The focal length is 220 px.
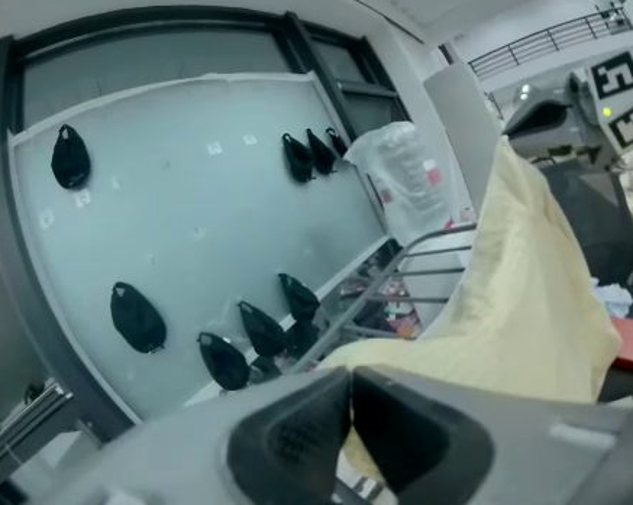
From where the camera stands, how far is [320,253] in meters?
1.112

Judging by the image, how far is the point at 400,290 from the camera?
1.056 meters

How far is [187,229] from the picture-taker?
783 millimetres

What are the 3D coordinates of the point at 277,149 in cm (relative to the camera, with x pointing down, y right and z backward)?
(-51.6, -20.3, -104.8)

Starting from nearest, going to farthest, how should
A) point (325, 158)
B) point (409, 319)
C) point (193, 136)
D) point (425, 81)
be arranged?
point (193, 136) < point (409, 319) < point (325, 158) < point (425, 81)

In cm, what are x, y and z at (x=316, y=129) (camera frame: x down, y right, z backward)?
(-73.3, -1.3, -121.0)

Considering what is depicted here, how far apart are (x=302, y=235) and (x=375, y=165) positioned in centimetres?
48.6

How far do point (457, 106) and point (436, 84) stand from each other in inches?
10.37

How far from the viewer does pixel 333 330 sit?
0.477 meters

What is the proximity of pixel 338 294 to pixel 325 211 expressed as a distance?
1.897 feet

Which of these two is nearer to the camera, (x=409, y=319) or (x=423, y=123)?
(x=409, y=319)

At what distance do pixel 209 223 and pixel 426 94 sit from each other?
1.987 m

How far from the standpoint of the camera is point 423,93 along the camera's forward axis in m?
1.537

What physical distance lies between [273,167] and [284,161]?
0.078m

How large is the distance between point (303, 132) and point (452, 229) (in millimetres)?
957

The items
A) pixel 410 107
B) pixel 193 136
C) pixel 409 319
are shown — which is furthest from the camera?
pixel 410 107

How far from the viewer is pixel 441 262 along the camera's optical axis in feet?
2.368

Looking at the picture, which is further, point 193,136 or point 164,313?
point 193,136

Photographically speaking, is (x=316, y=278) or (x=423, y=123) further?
(x=423, y=123)

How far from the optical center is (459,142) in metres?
1.524

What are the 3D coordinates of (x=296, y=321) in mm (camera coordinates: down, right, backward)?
(317, -96, -973)

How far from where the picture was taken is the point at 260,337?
32.08 inches

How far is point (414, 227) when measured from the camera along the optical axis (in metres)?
0.749
